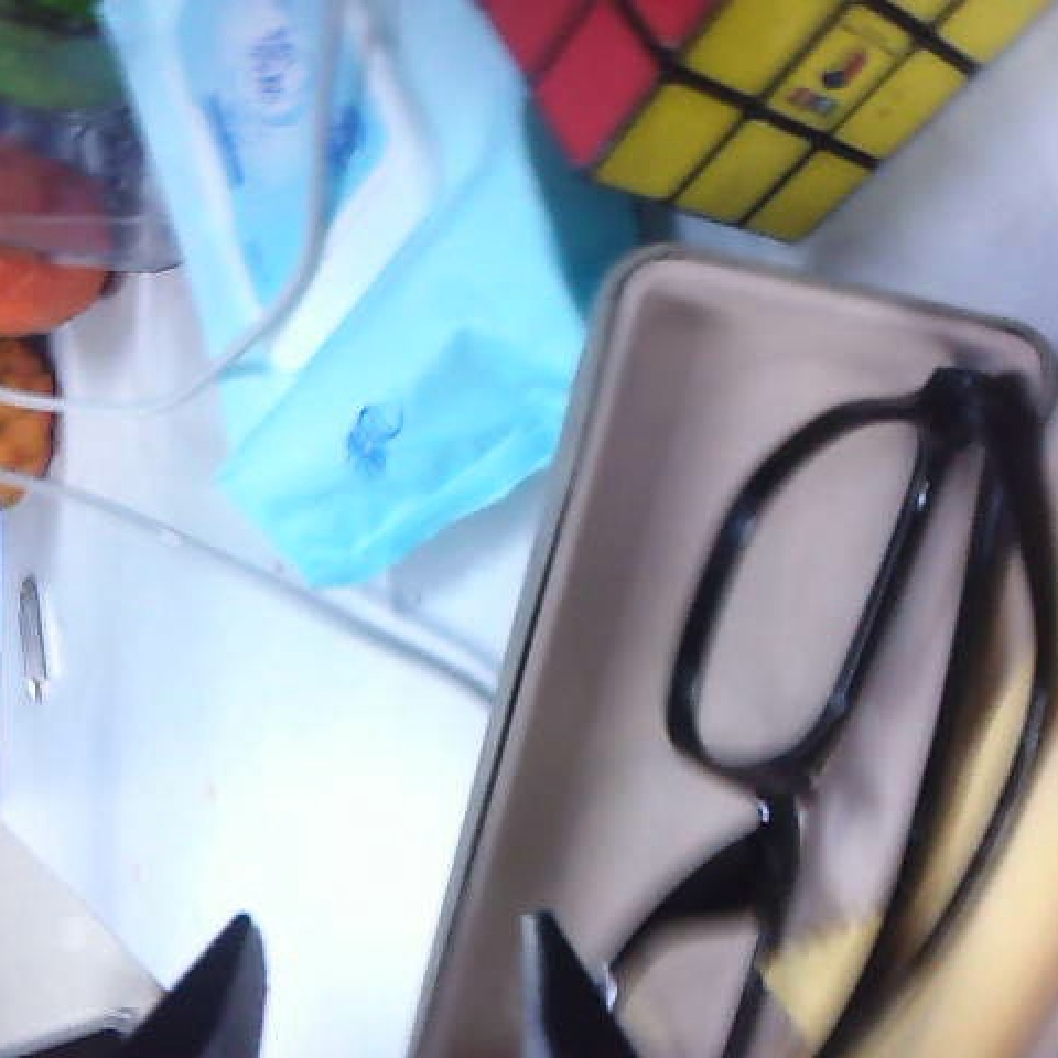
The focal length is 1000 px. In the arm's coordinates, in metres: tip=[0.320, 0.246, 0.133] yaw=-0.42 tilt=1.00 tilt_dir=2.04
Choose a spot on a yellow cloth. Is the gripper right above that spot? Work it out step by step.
Yellow cloth: at (1003, 880)
Where the gripper would land: (911, 779)
Error right in the image ≈ 0.023 m
Error up in the image ≈ -0.006 m
Image right, in the arm's axes = (cos(yaw), sin(yaw)) = (cos(-0.42), sin(-0.42)) = (0.913, -0.408)
Image up, in the arm's axes = (-sin(yaw), cos(yaw)) = (0.408, 0.913)
Move = error right × image right + error up × image up = 0.023 × (0.913, -0.408) + (-0.006) × (0.408, 0.913) = (0.019, -0.015) m
Target = tip + move = (0.320, 0.246) + (0.019, -0.015) = (0.339, 0.231) m
Distance to move = √(0.019² + (-0.015)²) = 0.024 m
Lined up (within 0.02 m)? 0.024 ≥ 0.02, so no
